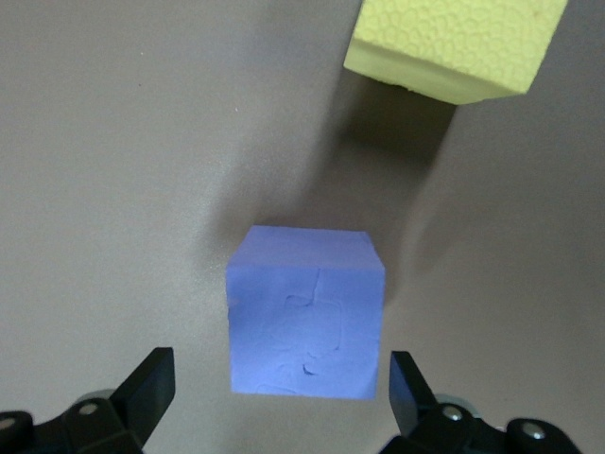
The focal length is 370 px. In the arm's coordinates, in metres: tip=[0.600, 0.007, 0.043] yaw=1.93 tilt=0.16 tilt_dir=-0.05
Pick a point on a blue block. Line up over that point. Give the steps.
Blue block: at (305, 288)
Where the gripper would land: (282, 369)
Error right in the picture ≈ 0.012 m
Error up in the picture ≈ 0.043 m
Picture right, in the arm's axes = (cos(yaw), sin(yaw)) = (cos(1.93), sin(1.93)) = (-0.352, 0.936)
Picture up, in the arm's axes = (-sin(yaw), cos(yaw)) = (-0.936, -0.352)
Move = error right × picture right + error up × picture up = 0.012 × (-0.352, 0.936) + 0.043 × (-0.936, -0.352) = (-0.044, -0.004) m
Goal = tip + move = (0.600, 0.007) + (-0.044, -0.004) = (0.556, 0.003) m
Distance to move = √((-0.044)² + (-0.004)²) = 0.044 m
Lined up before the move (within 0.02 m)? 0.044 ≥ 0.02, so no
